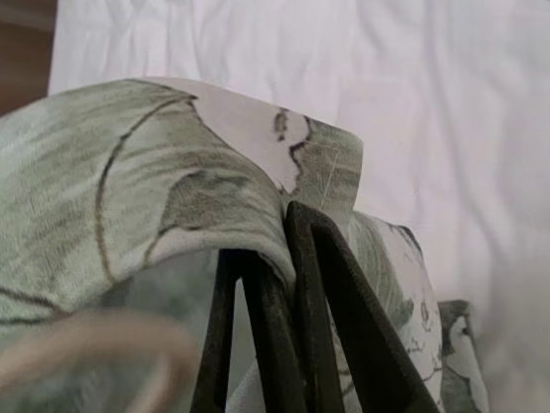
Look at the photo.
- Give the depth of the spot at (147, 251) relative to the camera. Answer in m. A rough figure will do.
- 0.11 metres, roughly.
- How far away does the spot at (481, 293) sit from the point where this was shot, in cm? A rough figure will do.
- Roughly 29 centimetres.
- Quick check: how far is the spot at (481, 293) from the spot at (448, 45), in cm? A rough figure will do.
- Best guess: 12 centimetres.
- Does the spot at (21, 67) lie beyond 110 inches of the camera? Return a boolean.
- false
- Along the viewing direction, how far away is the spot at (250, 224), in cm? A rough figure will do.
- It's 11 centimetres away.
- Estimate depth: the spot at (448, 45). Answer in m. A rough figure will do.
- Maybe 0.33 metres.
